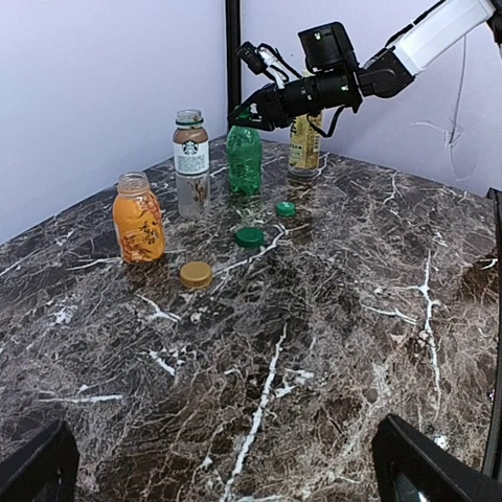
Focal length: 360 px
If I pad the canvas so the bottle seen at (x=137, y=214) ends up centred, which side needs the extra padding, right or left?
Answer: left
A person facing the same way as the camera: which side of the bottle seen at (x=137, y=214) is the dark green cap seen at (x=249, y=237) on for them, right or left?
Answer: right
